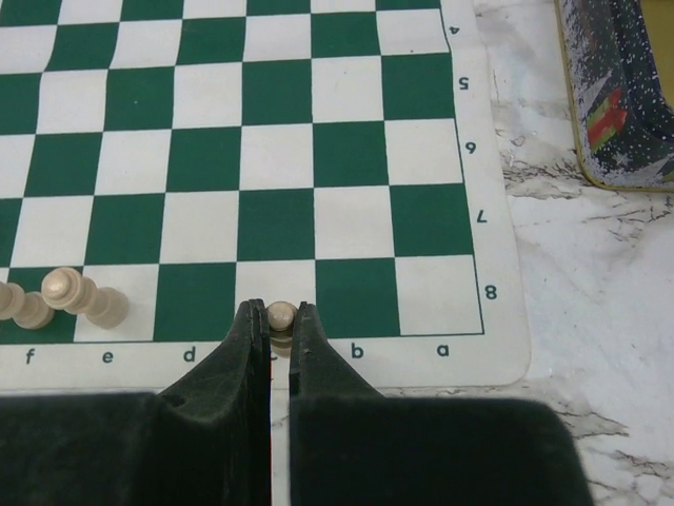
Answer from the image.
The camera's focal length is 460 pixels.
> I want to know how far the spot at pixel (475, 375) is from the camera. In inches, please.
7.9 in
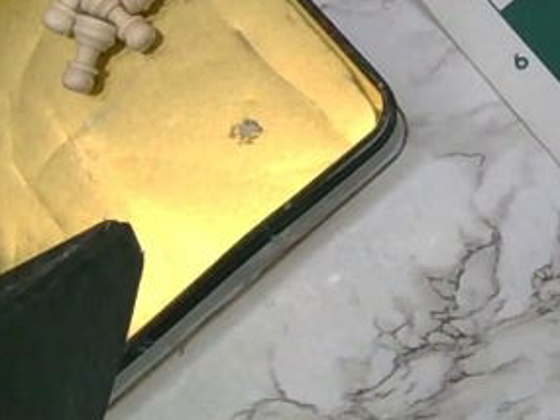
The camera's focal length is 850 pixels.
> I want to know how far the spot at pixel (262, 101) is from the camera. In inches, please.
12.5 in
